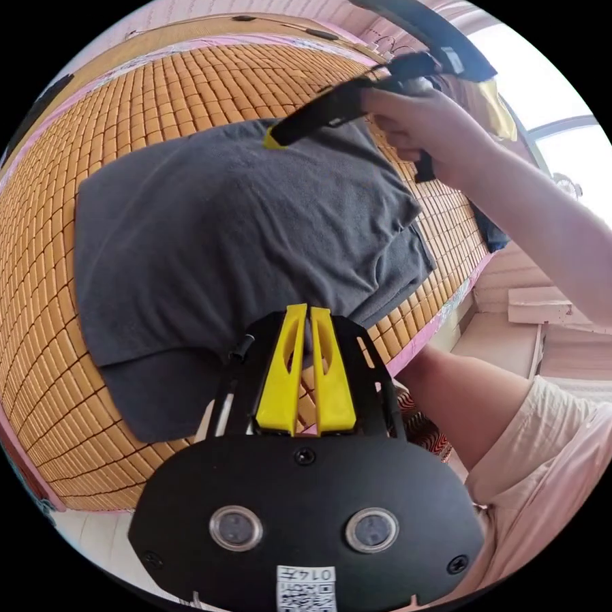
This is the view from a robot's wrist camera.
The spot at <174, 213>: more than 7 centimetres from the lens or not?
Yes.

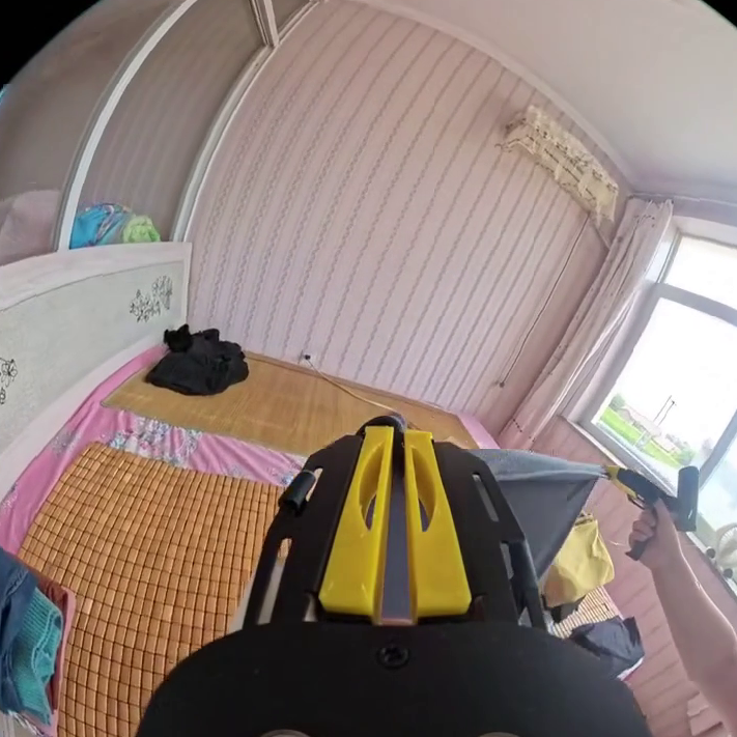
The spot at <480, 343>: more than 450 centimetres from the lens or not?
No.

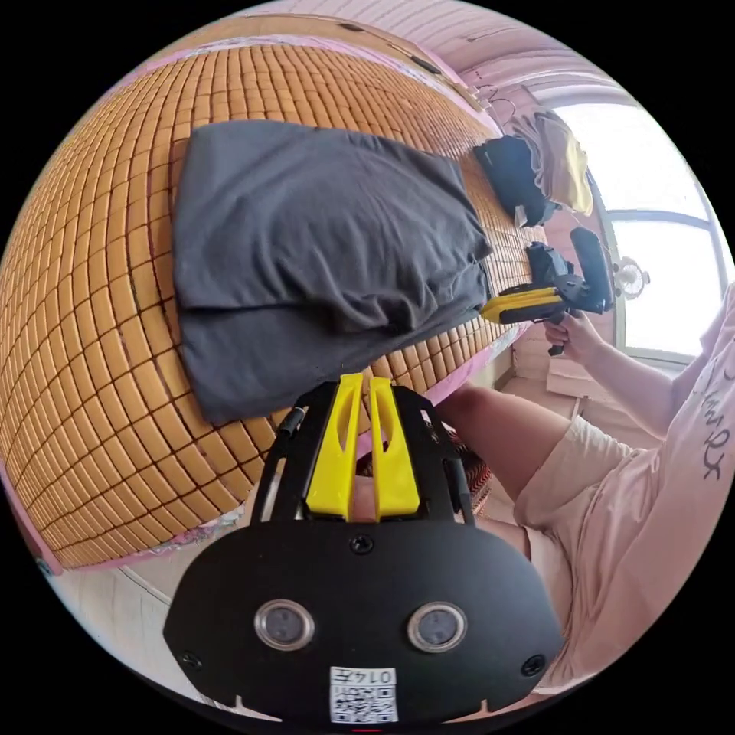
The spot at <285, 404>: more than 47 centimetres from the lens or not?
No.

